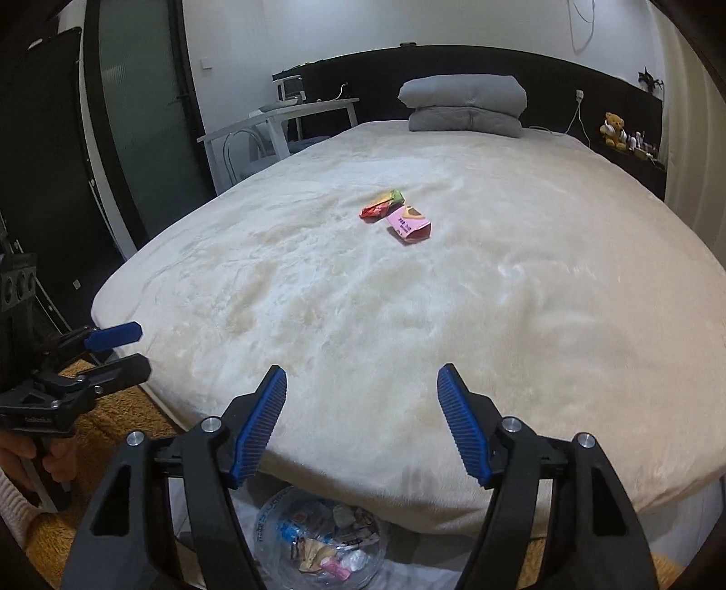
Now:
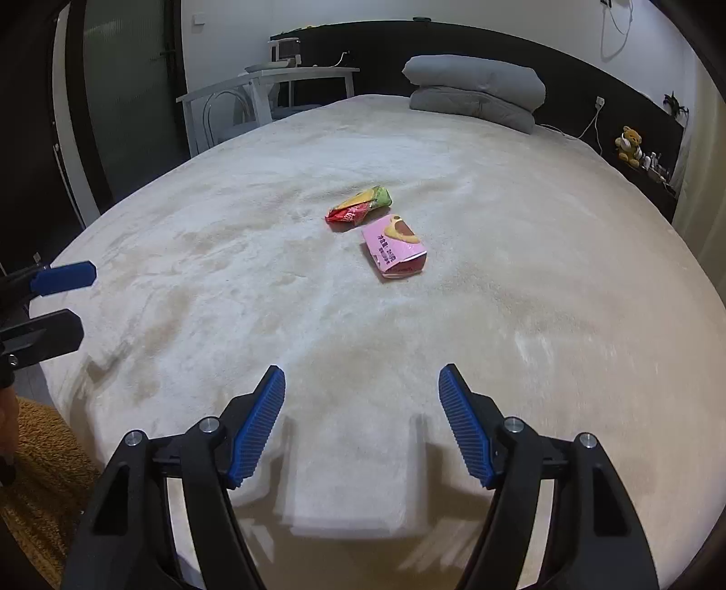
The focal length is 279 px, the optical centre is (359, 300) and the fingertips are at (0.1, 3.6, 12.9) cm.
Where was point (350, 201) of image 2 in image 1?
[375, 201]
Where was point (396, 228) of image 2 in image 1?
[409, 212]
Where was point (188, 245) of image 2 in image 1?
[260, 240]
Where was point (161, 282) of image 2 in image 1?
[244, 262]
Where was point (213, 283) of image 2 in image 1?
[289, 258]
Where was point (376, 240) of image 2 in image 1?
[397, 221]
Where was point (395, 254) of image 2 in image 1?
[410, 226]
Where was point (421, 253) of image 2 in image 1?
[427, 223]
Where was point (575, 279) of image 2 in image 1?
[542, 232]
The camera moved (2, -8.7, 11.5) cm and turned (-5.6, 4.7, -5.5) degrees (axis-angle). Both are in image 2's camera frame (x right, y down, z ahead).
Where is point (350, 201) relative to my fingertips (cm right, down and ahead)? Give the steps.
Same point in image 1: (375, 201)
Lens distortion: small
With the camera's turn undone = (375, 201) rotated by (5.6, -4.7, 5.5) degrees = (363, 170)
Parallax in y = 170 - 201 = -31 px
Pixels from centre = 170 - 300 = -130 px
Depth = (focal length * move down - pixels from centre * move ahead) / parallax = (279 * (-8.7) - (-130) * 11.5) / (-31) = (-2427.3 - (-1495)) / (-31) = -932.3 / (-31) = 30.1 cm
Right of the camera ~ -1.1 cm
Down from the camera ~ -11.2 cm
From the fingertips = (right, down, depth) - fingertips = (-1.1, -11.2, 30.1) - (0.1, 3.6, 12.9) = (-1.2, -14.8, 17.2) cm
Between the fingers? no
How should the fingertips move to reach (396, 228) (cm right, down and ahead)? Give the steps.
Same point in image 1: (409, 212)
Lens distortion: too large to triangulate
Estimated depth ~ 24.6 cm
Right of the camera ~ 3.4 cm
Down from the camera ~ -6.5 cm
From the fingertips = (right, down, depth) - fingertips = (3.4, -6.5, 24.6) - (0.1, 3.6, 12.9) = (3.3, -10.1, 11.7) cm
Between the fingers? no
